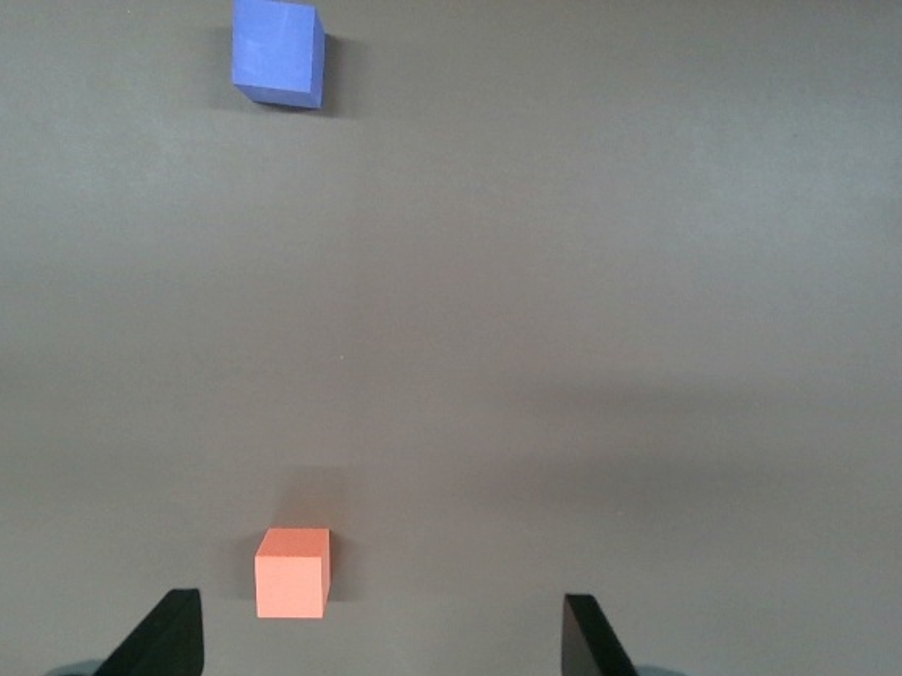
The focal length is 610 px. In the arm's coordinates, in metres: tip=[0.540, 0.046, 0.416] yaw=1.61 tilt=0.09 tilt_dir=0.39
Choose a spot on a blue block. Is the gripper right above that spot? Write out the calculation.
Blue block: pixel (277, 64)
Where the gripper would land: (397, 355)
Gap right in the picture ≈ -0.085 m
Gap up in the picture ≈ 0.234 m
Picture right, in the arm's axes = (cos(yaw), sin(yaw)) = (cos(1.61), sin(1.61)) = (-0.039, 0.999)
Picture up, in the arm's axes = (-sin(yaw), cos(yaw)) = (-0.999, -0.039)
Move = gap right * picture right + gap up * picture up = -0.085 * (-0.039, 0.999) + 0.234 * (-0.999, -0.039) = (-0.230, -0.094) m
Target = tip + move = (0.540, 0.046) + (-0.230, -0.094) = (0.310, -0.048) m
Distance to move = sqrt((-0.230)^2 + (-0.094)^2) = 0.248 m
Lined up (within 0.02 m)? 0.248 >= 0.02, so no
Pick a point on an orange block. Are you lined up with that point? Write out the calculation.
Orange block: pixel (291, 558)
Where the gripper would land: (397, 355)
Gap right in the picture ≈ -0.099 m
Gap up in the picture ≈ -0.177 m
Picture right, in the arm's axes = (cos(yaw), sin(yaw)) = (cos(1.61), sin(1.61)) = (-0.039, 0.999)
Picture up, in the arm's axes = (-sin(yaw), cos(yaw)) = (-0.999, -0.039)
Move = gap right * picture right + gap up * picture up = -0.099 * (-0.039, 0.999) + (-0.177) * (-0.999, -0.039) = (0.181, -0.092) m
Target = tip + move = (0.540, 0.046) + (0.181, -0.092) = (0.721, -0.046) m
Distance to move = sqrt(0.181^2 + (-0.092)^2) = 0.203 m
Lined up (within 0.02 m)? 0.203 >= 0.02, so no
